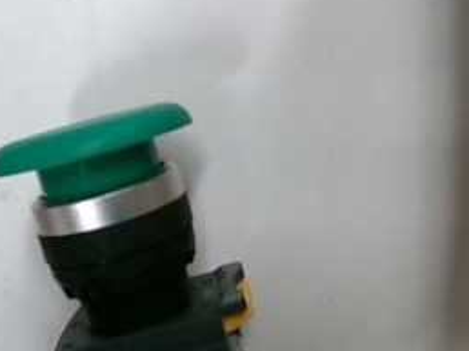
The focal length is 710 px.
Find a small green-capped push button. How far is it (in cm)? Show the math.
Pixel: (95, 157)
Opposite edges: (83, 121), (105, 194)
Span in pixels = sqrt((105 - 83)^2 + (194 - 121)^2) = 76 px
True span ≈ 1.4 cm
Distance = focal length * true span / span in pixels = 710 * 1.4 / 76 = 13.1 cm
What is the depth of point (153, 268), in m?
0.131
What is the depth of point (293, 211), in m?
0.192
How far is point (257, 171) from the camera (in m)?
0.191
